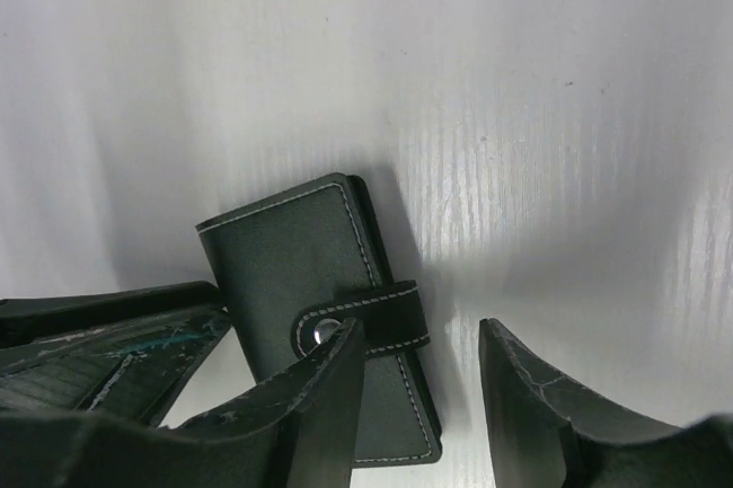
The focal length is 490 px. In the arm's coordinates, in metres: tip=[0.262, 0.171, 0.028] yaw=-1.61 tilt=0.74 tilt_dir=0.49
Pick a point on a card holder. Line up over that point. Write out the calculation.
Card holder: pixel (296, 254)
Where the gripper would land: (446, 306)
Offset right in the picture ≈ -0.051 m
Offset up in the picture ≈ 0.017 m
Picture right, in the arm's axes = (cos(yaw), sin(yaw)) = (cos(-1.61), sin(-1.61)) = (-0.039, -0.999)
Picture up, in the arm's axes = (-sin(yaw), cos(yaw)) = (0.999, -0.039)
Move = offset right * picture right + offset up * picture up = -0.051 * (-0.039, -0.999) + 0.017 * (0.999, -0.039) = (0.019, 0.050) m
Target = tip + move = (0.262, 0.171) + (0.019, 0.050) = (0.281, 0.221) m
Length of the move = sqrt(0.019^2 + 0.050^2) = 0.053 m
Lined up before the move (within 0.02 m)? 0.053 >= 0.02, so no
